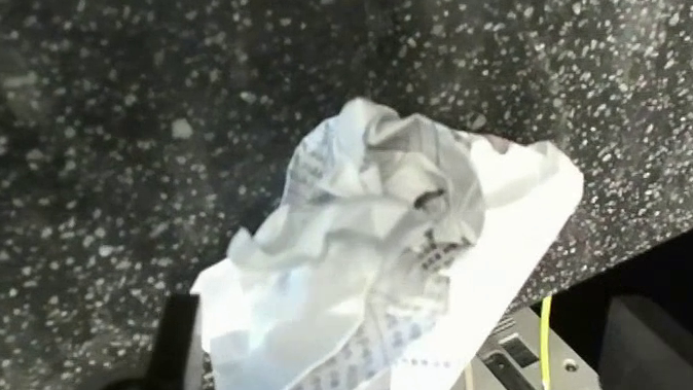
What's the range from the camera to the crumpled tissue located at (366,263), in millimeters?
148
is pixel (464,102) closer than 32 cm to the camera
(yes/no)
Yes.
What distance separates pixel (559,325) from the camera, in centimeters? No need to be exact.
70
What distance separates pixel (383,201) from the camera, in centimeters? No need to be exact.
15
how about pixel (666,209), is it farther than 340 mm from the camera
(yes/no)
No.
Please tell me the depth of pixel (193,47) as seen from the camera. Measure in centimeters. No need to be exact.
15
